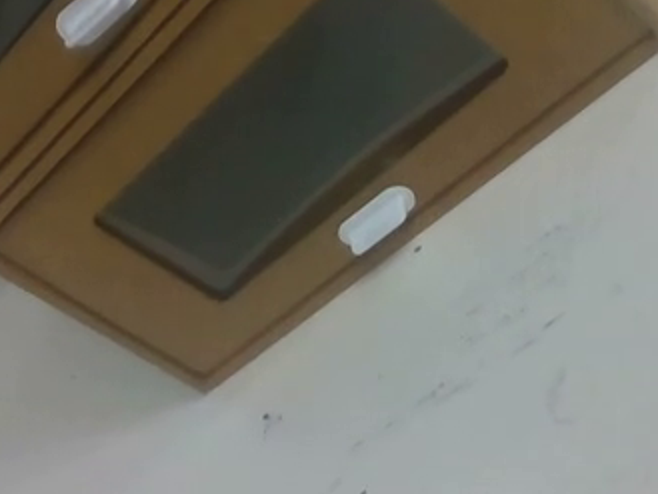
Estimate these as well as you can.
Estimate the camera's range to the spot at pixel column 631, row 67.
That's 0.460 m.
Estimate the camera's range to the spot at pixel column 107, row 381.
That's 0.732 m.
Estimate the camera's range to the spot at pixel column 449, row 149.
That's 0.492 m.
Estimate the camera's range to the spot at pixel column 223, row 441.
That's 0.567 m.
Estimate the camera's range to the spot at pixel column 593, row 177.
That's 0.446 m.
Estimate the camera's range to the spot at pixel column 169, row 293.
That's 0.557 m.
